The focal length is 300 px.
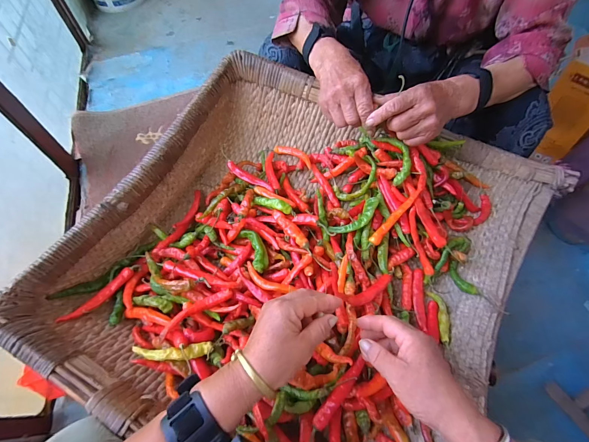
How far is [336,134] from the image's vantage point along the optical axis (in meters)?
0.571

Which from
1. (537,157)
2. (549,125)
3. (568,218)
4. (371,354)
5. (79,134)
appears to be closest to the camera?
(371,354)

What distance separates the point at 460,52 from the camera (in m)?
0.639

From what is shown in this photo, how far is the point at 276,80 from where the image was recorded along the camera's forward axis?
0.555 meters

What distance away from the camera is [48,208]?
2.810 feet

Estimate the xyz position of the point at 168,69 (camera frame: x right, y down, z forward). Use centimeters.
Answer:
(-56.2, -67.2, 132.9)

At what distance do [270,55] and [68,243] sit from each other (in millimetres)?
472

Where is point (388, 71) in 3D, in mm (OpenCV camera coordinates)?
(218, -346, 692)

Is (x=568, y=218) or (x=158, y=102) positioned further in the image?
(x=158, y=102)

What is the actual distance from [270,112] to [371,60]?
1.013ft

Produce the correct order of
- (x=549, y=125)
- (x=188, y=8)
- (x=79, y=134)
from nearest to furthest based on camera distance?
(x=549, y=125) → (x=79, y=134) → (x=188, y=8)

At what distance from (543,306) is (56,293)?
1025 mm

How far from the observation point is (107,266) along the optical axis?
481mm

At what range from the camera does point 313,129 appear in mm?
578

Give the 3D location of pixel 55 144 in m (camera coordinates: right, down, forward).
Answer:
(-0.783, -0.250, 0.980)

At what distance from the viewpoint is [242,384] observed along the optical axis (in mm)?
257

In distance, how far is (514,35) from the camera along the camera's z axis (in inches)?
18.83

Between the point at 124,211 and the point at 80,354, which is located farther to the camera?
the point at 124,211

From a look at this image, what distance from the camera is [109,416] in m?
0.311

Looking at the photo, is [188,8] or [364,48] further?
[188,8]

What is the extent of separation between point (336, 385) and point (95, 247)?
394 millimetres

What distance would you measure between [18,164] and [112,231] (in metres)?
0.573

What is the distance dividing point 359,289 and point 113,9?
6.656 feet
